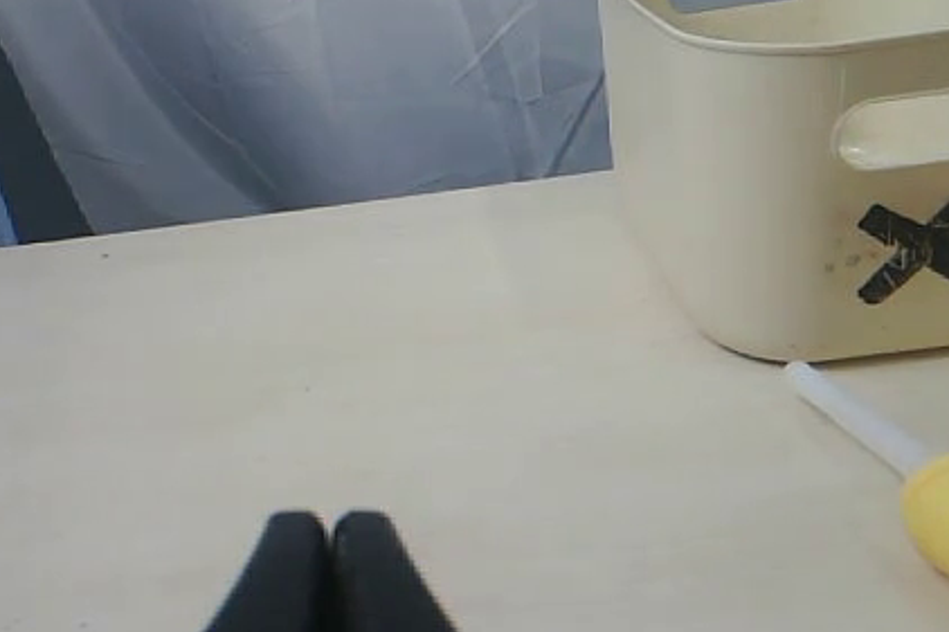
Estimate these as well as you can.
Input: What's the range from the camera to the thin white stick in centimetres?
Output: about 41.5 cm
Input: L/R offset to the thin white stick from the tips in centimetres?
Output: 21.2 cm to the right
